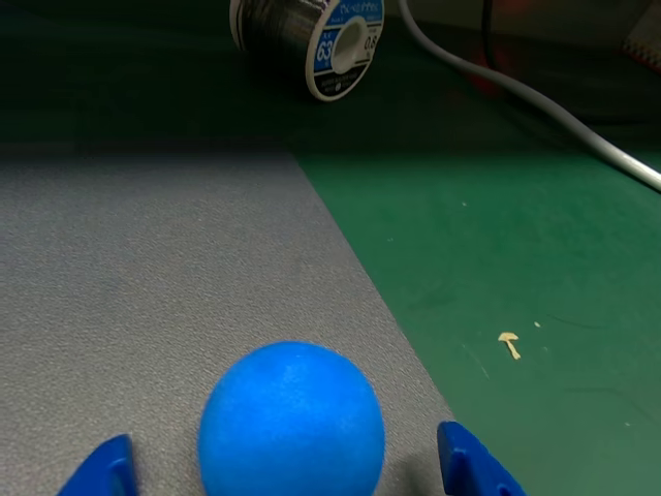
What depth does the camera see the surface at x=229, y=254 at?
Around 6 in.
